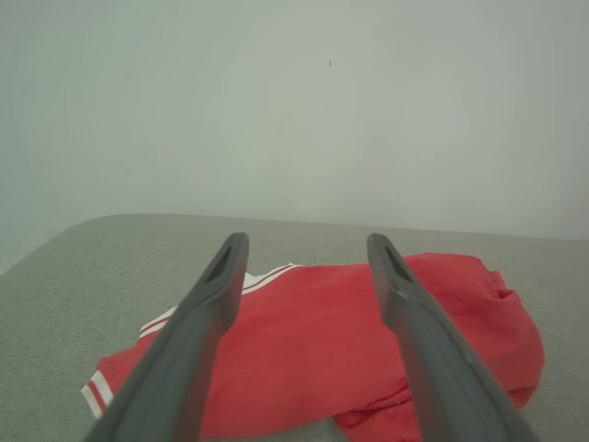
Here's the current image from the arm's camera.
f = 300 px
the spot at (560,124)–the spot at (265,34) distance (cm): 64.0
the spot at (468,86) depth (from camera) (cm): 58.2
3D dist the spot at (315,407) to the spot at (468,86) (cm): 64.9
range the spot at (108,81) to the spot at (561,135) (cm): 94.0
the spot at (265,34) z distance from camera (cm): 54.4
the spot at (108,81) distance from viewpoint (cm): 56.4
